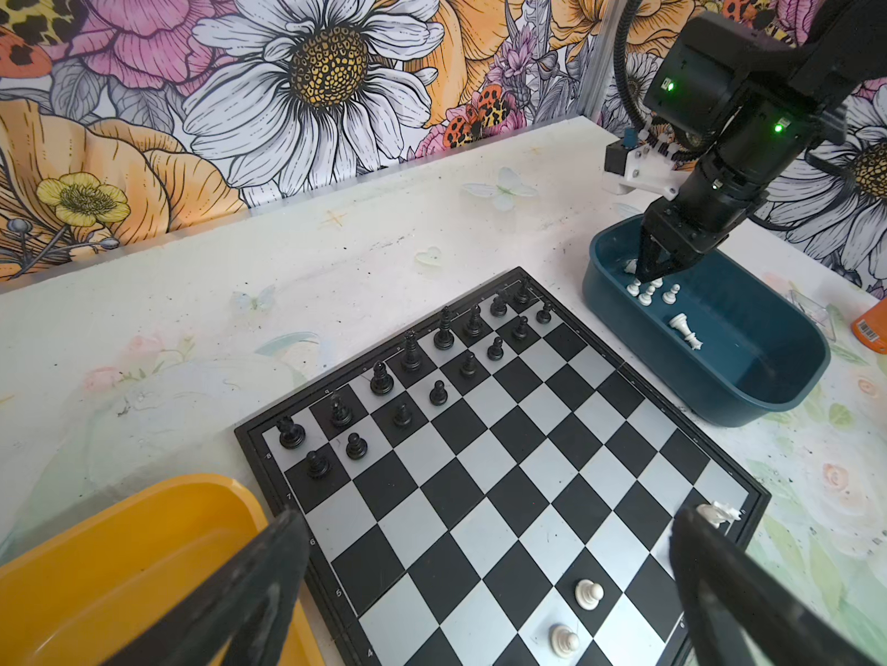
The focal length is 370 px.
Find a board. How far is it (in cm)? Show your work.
Pixel: (531, 484)
Endpoints: (324, 618), (684, 415)
Apparent size = √((684 − 324)² + (618 − 415)²) = 413 px
Physical size ≈ 32.7 cm
Depth = focal length × physical size ÷ apparent size = 370 × 32.7 ÷ 413 = 29.3 cm
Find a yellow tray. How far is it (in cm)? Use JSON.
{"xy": [77, 598], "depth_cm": 22.1}
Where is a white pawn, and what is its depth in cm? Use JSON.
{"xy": [587, 590], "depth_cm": 25.6}
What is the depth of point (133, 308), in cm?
36.7
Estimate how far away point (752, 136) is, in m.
0.292
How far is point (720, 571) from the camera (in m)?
0.080
